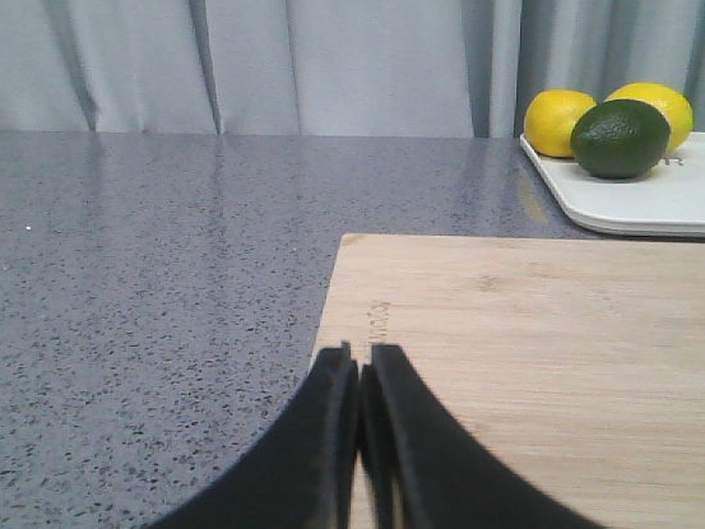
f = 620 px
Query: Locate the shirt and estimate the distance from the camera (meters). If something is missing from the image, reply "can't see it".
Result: can't see it
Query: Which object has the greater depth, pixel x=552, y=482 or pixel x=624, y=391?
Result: pixel x=624, y=391
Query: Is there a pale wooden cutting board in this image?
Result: yes
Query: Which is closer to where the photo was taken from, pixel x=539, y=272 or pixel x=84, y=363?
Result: pixel x=84, y=363
